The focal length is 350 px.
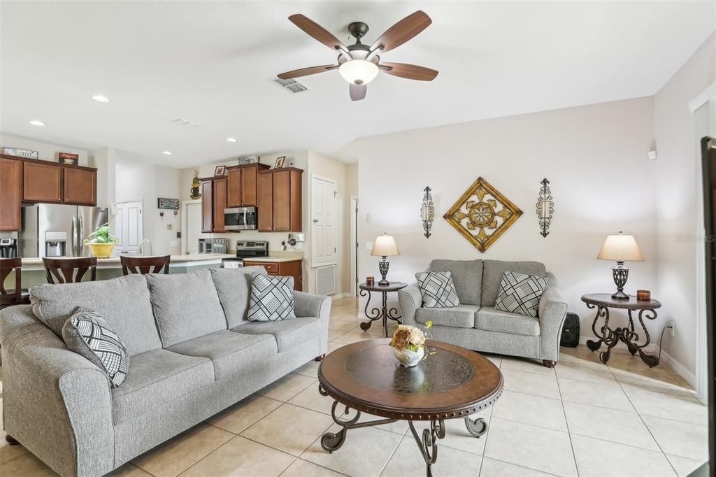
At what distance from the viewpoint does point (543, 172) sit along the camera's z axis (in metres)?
4.09

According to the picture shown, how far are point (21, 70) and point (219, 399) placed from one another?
3267 millimetres

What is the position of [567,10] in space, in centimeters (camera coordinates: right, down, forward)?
(136, -148, 229)

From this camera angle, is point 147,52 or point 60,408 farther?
point 147,52

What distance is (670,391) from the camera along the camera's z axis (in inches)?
108

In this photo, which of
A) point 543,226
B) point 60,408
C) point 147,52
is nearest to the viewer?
point 60,408

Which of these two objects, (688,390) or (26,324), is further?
(688,390)

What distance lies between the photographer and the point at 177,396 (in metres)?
2.03

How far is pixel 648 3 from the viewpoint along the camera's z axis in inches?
87.6

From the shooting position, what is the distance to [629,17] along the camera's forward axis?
236cm

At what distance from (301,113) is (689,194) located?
379 centimetres

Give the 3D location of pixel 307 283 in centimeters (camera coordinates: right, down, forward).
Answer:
(-85, 75, 589)

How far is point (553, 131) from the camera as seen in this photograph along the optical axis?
404 centimetres

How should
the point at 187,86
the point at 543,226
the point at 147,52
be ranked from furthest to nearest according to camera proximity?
the point at 543,226 > the point at 187,86 > the point at 147,52

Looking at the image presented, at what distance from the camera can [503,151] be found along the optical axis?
14.0 ft

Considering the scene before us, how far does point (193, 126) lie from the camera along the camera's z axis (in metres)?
4.56

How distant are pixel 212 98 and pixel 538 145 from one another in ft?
12.0

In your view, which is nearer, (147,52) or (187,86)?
(147,52)

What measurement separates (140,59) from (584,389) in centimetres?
445

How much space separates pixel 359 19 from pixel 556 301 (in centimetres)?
285

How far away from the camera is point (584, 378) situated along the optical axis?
3.03 m

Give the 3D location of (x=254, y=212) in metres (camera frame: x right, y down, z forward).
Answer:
(-1.80, -0.46, 6.14)

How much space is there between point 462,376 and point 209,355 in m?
1.59
